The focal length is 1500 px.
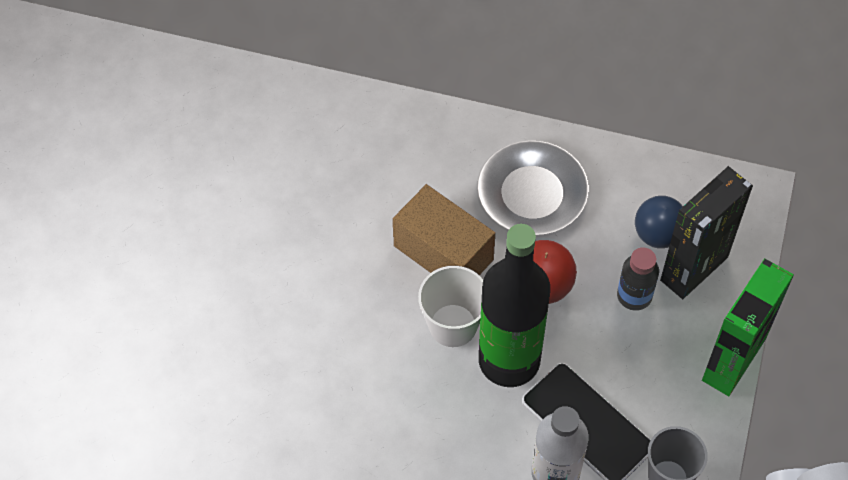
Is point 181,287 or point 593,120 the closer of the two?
point 181,287

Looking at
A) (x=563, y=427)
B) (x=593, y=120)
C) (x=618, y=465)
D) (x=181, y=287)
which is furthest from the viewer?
(x=593, y=120)

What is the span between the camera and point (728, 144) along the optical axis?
9.784 feet

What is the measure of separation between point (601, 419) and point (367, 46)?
4.918 ft

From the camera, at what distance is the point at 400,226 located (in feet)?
6.063

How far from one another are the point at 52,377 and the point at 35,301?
10.9 cm

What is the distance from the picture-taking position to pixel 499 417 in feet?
5.879

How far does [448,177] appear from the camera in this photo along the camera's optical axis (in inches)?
77.14

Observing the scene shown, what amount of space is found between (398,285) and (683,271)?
352mm

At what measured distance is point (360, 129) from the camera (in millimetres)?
1998

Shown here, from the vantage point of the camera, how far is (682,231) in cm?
175.7

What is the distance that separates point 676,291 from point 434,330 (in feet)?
1.021

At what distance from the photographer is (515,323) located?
65.39 inches

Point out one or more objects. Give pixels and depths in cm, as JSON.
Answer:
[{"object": "cup", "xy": [676, 455], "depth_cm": 174.4}, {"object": "box", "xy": [746, 326], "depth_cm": 166.2}]

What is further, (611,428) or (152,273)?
(152,273)

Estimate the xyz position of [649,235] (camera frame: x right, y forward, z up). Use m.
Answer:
(0.280, 1.862, 0.006)

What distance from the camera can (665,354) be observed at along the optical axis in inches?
72.09

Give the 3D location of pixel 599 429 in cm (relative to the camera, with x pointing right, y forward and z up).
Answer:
(20.7, 177.4, -22.4)
